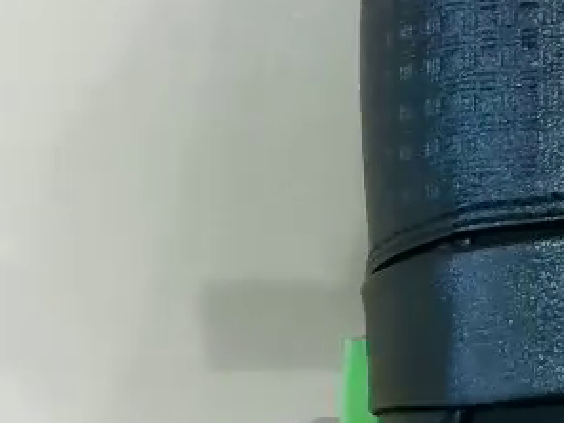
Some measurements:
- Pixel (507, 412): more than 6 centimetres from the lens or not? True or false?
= True
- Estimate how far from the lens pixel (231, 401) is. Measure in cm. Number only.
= 19.2
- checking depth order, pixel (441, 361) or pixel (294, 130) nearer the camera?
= pixel (441, 361)
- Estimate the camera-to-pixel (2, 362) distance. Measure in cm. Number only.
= 19.5
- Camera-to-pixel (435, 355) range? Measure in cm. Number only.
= 8.8
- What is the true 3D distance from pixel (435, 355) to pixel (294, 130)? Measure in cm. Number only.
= 8.2
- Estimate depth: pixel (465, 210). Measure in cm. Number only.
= 9.2
